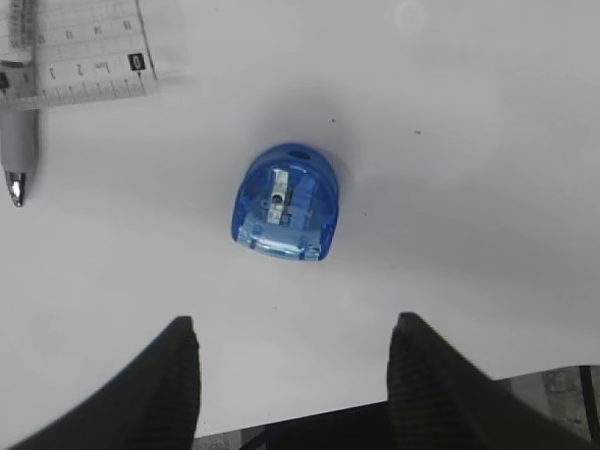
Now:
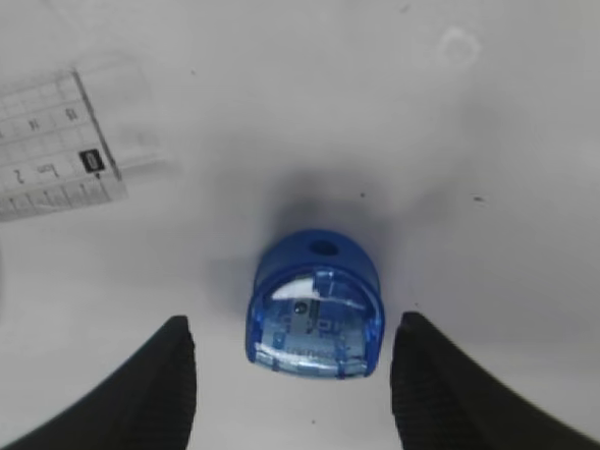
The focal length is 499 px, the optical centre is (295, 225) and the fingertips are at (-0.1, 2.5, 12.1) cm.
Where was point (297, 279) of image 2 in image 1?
[276, 174]
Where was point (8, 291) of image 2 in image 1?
[48, 172]
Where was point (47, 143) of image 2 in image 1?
[105, 45]
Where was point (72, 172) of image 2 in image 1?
[121, 69]
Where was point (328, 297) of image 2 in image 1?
[299, 192]
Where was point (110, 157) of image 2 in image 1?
[150, 60]
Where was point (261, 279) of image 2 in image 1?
[249, 174]
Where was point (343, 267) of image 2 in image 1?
[313, 167]
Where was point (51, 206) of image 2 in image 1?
[100, 95]
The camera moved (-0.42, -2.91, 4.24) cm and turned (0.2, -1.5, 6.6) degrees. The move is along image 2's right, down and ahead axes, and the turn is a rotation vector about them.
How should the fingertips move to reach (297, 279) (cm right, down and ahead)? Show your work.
In image 1: (276, 174)
Lens distortion: small
Without the rotation = (276, 174) rotated by (-0.2, 1.5, -6.6) degrees = (283, 178)
Shift in y = 178 − 279 = -101 px
Pixels from centre = 178 − 225 = -47 px
Depth = (focal length × move down − pixels from centre × move ahead) / shift = (499 × (-2.91) − (-47) × 4.24) / (-101) = (-1452.09 − (-199.28)) / (-101) = -1252.81 / (-101) = 12.4 cm
Right of the camera = (x − centre x) × depth / focal length = (297 − 295) × 12.4 / 499 = 0.0 cm
Down from the camera = (y − centre y) × depth / focal length = (279 − 225) × 12.4 / 499 = 1.3 cm
From the fingertips = (right, down, depth) − fingertips = (0.0, 1.3, 12.4) − (-0.1, 2.5, 12.1) = (0.1, -1.2, 0.3) cm
Would closing now pinch that exact spot? maybe
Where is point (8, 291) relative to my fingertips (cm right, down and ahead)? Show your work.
In image 1: (48, 172)
Lens distortion: small
Without the rotation = (48, 172) rotated by (-0.2, 1.5, -6.6) degrees = (60, 202)
Shift in y = 202 − 291 = -89 px
Pixels from centre = 202 − 225 = -23 px
Depth = (focal length × move down − pixels from centre × move ahead) / shift = (499 × (-2.91) − (-23) × 4.24) / (-89) = (-1452.09 − (-97.52)) / (-89) = -1354.57 / (-89) = 15.2 cm
Right of the camera = (x − centre x) × depth / focal length = (8 − 295) × 15.2 / 499 = -8.7 cm
Down from the camera = (y − centre y) × depth / focal length = (291 − 225) × 15.2 / 499 = 2.0 cm
From the fingertips = (right, down, depth) − fingertips = (-8.7, 2.0, 15.2) − (-0.1, 2.5, 12.1) = (-8.6, -0.5, 3.1) cm
Would closing now pinch that exact spot? no
